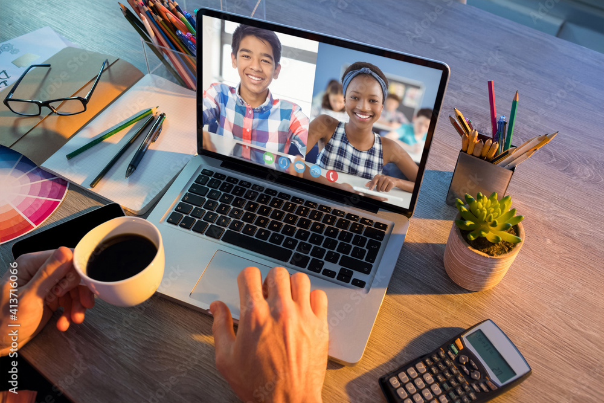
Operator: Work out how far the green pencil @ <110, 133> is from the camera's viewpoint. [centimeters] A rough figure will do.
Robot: 82 cm
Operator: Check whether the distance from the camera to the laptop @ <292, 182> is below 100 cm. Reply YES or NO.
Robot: YES
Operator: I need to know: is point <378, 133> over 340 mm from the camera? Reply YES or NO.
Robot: YES
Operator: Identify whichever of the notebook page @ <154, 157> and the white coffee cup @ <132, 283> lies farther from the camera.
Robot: The notebook page
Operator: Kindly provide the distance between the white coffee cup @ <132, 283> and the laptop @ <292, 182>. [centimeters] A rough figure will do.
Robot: 27 cm
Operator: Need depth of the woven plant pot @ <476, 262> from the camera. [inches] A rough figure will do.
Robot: 25 in
